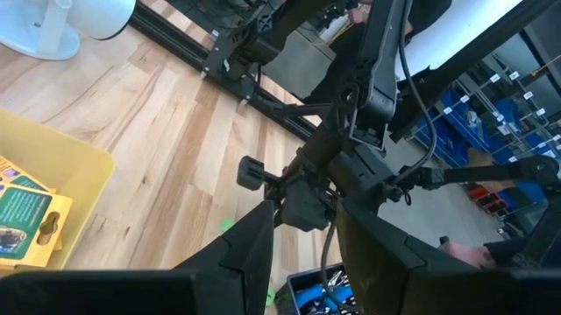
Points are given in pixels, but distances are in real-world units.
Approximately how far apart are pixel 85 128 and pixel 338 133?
33.7cm

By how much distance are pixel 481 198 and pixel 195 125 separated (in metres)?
6.329

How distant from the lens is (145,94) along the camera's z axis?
0.484 meters

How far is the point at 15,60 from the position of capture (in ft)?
1.216

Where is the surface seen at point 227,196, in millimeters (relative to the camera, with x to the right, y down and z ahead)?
(-92, 60, 475)

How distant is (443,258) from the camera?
6.3 centimetres

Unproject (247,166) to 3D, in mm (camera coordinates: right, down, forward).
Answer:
(-53, 9, 433)

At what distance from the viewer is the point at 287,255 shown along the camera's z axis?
488 mm

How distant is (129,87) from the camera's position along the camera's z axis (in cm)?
47.1

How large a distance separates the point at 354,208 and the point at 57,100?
0.441 m

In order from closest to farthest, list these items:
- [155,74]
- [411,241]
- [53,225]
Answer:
1. [411,241]
2. [53,225]
3. [155,74]

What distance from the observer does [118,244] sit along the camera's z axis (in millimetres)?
326

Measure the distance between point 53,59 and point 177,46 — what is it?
0.244m

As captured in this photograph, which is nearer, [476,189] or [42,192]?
[42,192]

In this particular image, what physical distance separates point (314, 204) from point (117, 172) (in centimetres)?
26.2

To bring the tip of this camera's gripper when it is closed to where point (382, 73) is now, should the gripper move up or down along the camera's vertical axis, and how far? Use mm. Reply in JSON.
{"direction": "up", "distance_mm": 126}

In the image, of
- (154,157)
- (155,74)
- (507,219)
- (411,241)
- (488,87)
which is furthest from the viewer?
(507,219)

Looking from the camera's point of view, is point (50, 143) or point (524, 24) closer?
point (50, 143)

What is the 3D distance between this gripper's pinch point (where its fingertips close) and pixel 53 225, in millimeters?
279

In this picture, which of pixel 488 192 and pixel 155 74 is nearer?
pixel 155 74

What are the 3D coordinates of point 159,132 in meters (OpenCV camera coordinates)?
(-0.199, -0.045, 0.458)

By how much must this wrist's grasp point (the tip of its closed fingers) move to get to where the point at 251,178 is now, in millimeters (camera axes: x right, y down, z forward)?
(-57, 7, 318)

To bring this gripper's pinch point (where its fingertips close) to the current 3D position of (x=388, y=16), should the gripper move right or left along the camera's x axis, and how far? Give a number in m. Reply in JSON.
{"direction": "right", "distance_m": 0.121}

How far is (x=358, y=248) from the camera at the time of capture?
0.084 metres

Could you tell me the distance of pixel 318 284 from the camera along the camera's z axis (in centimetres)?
44.6

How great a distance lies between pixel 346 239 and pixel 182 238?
33.7 cm

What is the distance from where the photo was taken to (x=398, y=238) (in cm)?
7.3
